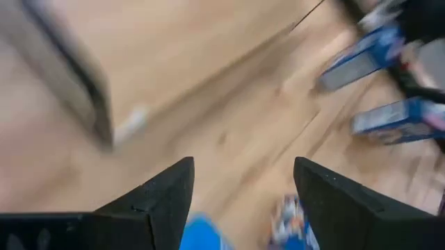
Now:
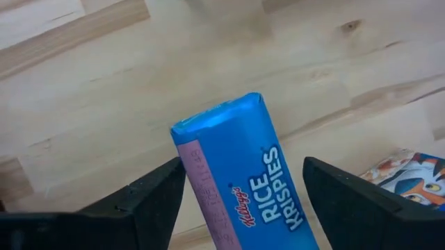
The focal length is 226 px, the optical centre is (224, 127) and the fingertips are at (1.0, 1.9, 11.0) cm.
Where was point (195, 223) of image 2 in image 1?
out of view
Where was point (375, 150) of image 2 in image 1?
[265, 200]
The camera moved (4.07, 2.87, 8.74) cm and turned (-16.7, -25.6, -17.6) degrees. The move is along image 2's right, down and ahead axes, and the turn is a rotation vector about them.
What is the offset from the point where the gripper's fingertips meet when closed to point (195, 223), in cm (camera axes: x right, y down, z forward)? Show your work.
Same point in image 1: out of view, so can't triangulate
Depth by eye ≈ 21.8 cm
Right of the camera = (x − centre x) × depth / focal length = (195 − 224) × 21.8 / 226 = -2.8 cm
Down from the camera = (y − centre y) × depth / focal length = (223 − 127) × 21.8 / 226 = 9.3 cm
From the fingertips = (right, down, depth) − fingertips = (-2.8, 9.3, 21.8) − (1.0, 1.9, 11.0) = (-3.8, 7.4, 10.8) cm
Between the fingers? no
